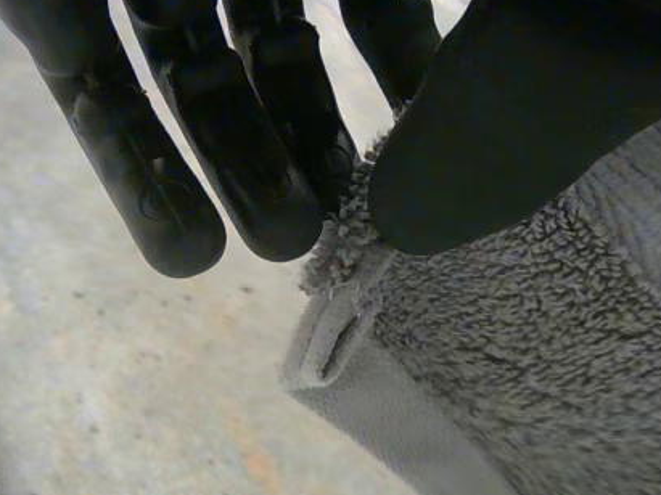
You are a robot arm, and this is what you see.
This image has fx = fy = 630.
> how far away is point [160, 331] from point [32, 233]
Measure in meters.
My estimate is 0.210 m.
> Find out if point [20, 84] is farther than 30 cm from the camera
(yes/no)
yes
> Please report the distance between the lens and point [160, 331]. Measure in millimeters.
Around 629 mm.
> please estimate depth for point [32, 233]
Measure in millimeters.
Around 716 mm.
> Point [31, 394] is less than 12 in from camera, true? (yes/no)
no
